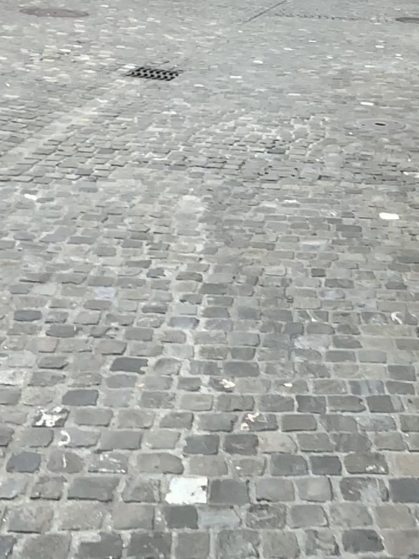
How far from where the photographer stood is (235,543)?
7.10ft

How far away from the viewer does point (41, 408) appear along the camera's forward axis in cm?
269

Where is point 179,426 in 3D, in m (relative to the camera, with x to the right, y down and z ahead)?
(-0.07, 0.38, 2.61)

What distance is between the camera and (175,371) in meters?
2.90

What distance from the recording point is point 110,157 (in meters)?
5.03

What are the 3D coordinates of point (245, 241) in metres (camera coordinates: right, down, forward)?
(0.14, -0.15, 3.98)

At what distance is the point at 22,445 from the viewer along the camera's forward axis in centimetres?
252

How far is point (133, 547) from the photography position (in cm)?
215

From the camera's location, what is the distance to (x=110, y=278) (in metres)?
3.56

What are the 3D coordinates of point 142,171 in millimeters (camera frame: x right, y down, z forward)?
(-324, -526, 4836)

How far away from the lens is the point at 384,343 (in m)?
3.11

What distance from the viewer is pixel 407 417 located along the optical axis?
8.75 ft
